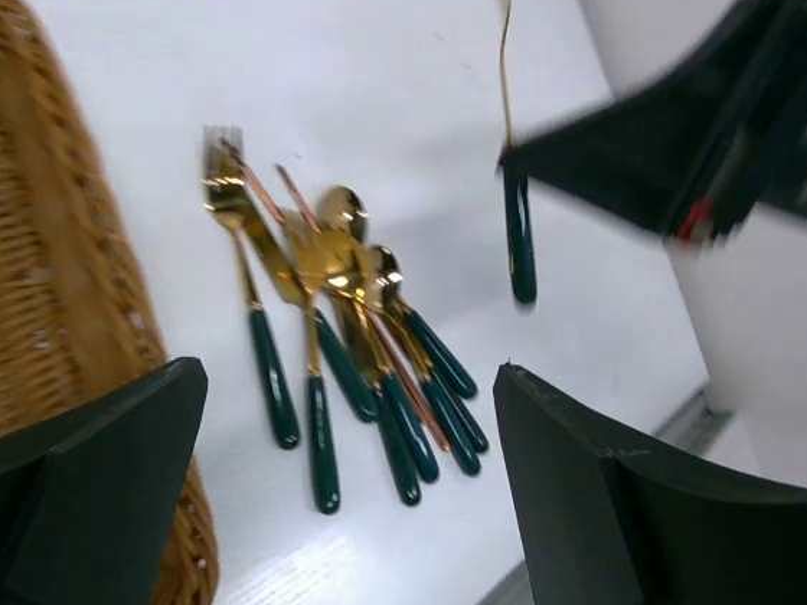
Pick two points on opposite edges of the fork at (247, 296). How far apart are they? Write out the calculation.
Real span ~ 19.7 cm
Opposite edges: (213, 127), (278, 446)
Span in the image = sqrt((278 - 213)**2 + (446 - 127)**2) = 326 px
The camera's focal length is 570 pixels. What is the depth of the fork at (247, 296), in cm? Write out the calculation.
Depth = focal length * real span / span in the image = 570 * 19.7 / 326 = 34.4 cm
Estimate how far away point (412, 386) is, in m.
0.39
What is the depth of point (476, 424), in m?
0.42
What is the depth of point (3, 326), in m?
0.25
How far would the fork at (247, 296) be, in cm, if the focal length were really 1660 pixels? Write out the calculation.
Depth = focal length * real span / span in the image = 1660 * 19.7 / 326 = 100.3 cm
